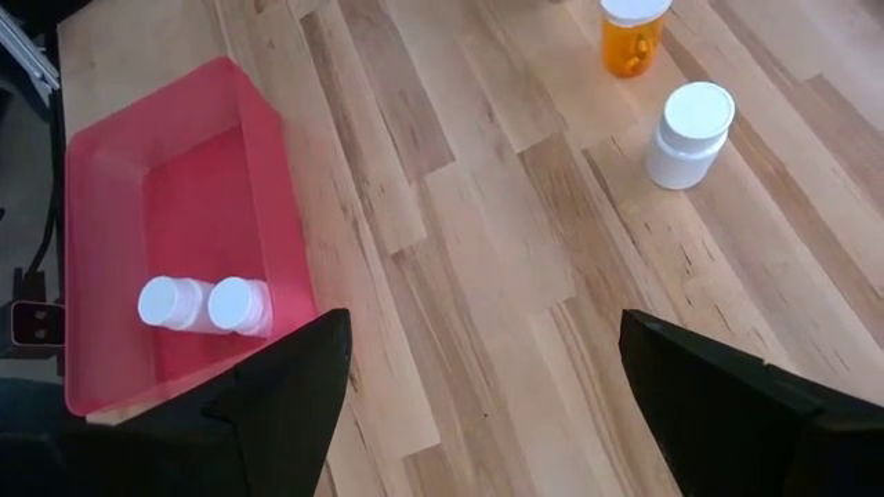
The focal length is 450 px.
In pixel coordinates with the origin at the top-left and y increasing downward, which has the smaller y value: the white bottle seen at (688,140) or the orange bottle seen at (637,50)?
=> the orange bottle
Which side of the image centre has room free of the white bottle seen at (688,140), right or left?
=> left
